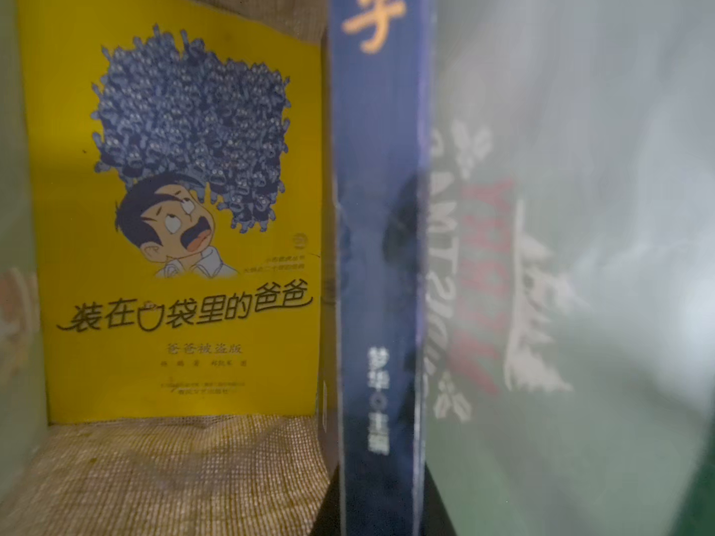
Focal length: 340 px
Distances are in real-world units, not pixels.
Question: I'd like to know the distance between point (196, 17) and point (225, 229). Roughly is fine.
Answer: 10 centimeters

Question: How far does point (63, 219) lie from the point of view of this shot? Roughly is fine.
Answer: 18 centimeters

Question: Find the distance between point (225, 229) and the camera. Roughly is fine.
Answer: 20 centimeters

Question: Find the real distance, not the image one, between point (211, 426) and point (63, 219). Roughly is fine.
Answer: 13 centimeters

Question: Which is further into the scene, point (303, 254) or point (339, 180)?
Answer: Point (303, 254)

Question: what depth is point (196, 17) at
Roughly is fine.
Answer: 18 centimeters

Question: What's the camera's distance to point (37, 177)? Roughly is fine.
Answer: 17 centimeters

Question: If I'm looking through this camera, how far away is point (211, 426)? Roughly is fine.
Answer: 20 centimeters

